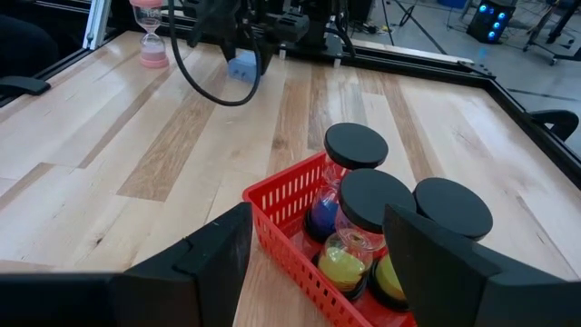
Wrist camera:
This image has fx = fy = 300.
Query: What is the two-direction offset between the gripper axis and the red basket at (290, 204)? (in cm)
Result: The in-plane displacement from the gripper axis to the red basket at (290, 204) amounts to 1.1 cm to the left and 7.2 cm down.
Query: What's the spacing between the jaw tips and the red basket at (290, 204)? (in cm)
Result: Measured from the fingertips, the red basket at (290, 204) is 15.9 cm away.
